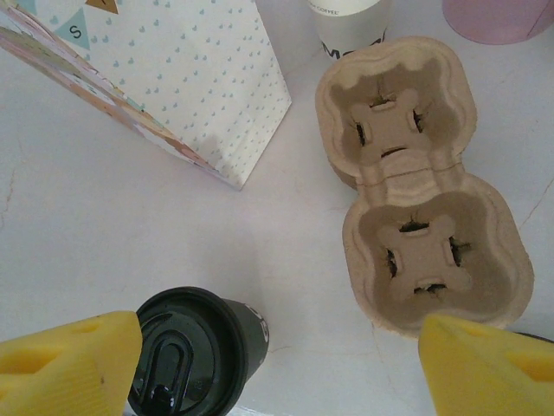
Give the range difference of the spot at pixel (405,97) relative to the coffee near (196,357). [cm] 8.0 cm
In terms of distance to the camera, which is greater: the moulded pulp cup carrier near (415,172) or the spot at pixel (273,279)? The spot at pixel (273,279)
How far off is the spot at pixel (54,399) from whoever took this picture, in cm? 6.1 cm
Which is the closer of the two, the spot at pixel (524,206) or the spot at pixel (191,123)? The spot at pixel (191,123)
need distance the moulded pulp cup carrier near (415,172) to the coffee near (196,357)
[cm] 18.5 cm
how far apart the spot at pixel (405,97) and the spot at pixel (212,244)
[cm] 22.8 cm
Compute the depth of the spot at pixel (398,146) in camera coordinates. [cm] 27.5 cm
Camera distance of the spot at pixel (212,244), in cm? 35.2 cm
